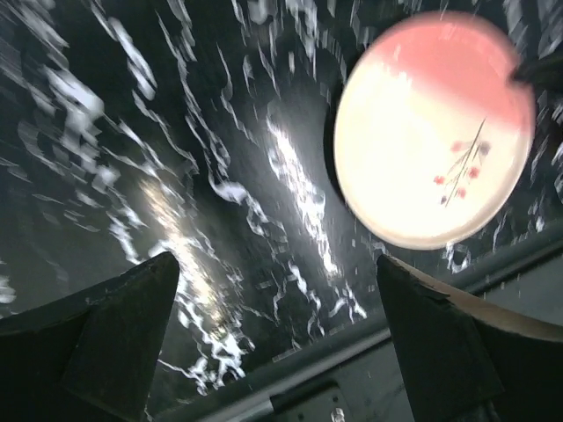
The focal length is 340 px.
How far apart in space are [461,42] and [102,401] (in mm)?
368

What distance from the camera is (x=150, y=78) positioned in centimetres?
26.9

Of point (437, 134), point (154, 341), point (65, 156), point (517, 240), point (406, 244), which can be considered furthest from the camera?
point (517, 240)

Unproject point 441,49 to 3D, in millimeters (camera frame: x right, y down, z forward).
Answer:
(143, -148, 306)

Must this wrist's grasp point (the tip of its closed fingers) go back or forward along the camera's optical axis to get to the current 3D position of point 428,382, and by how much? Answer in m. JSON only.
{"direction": "back", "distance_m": 0.051}

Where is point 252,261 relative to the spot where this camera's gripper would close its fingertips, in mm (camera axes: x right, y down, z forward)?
(-27, 25, 171)

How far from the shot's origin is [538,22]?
1.080 feet

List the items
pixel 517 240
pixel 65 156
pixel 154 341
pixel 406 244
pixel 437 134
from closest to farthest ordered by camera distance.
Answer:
pixel 154 341 < pixel 65 156 < pixel 437 134 < pixel 406 244 < pixel 517 240

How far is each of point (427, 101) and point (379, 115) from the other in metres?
0.05

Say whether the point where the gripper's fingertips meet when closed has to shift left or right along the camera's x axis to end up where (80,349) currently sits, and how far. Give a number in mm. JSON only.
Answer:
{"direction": "left", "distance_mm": 43}

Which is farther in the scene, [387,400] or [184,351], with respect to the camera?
[387,400]

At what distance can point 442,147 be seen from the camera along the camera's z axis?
327mm

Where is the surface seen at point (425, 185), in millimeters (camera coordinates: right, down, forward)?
(138, -28, 331)

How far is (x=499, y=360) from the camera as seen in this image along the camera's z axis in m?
0.07

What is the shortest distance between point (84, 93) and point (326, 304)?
0.28 metres

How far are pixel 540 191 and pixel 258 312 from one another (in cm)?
33.3

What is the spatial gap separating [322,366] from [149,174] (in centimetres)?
26.0

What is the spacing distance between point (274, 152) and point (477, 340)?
0.811ft

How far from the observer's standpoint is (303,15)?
283mm

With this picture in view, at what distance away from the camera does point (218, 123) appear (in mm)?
287

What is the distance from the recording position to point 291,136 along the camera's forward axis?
0.30 m

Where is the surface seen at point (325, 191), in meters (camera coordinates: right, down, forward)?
(0.040, -0.021, 0.320)

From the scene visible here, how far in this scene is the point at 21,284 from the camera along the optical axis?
0.28 metres

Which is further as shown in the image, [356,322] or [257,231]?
[356,322]

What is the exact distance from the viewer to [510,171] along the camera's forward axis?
349mm

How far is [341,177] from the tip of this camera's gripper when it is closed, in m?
0.18

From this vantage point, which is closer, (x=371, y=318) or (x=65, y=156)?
(x=65, y=156)
